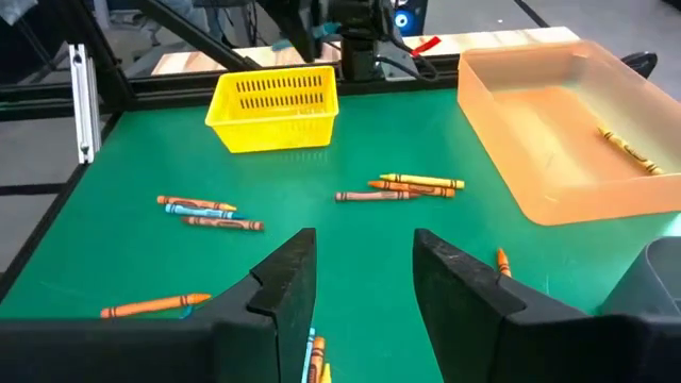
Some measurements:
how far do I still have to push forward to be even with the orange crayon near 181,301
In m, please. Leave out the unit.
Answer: 0.153
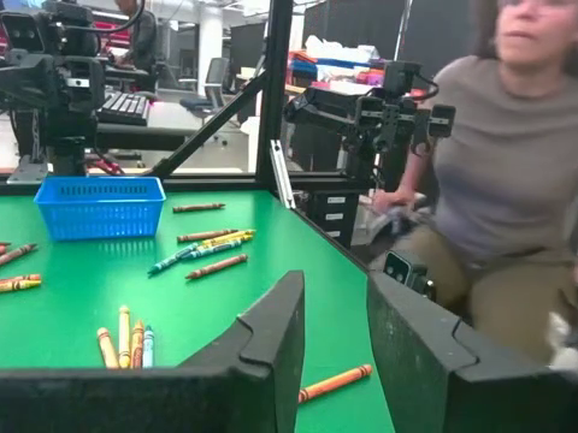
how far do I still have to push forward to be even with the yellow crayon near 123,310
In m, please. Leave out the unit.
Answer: 0.217
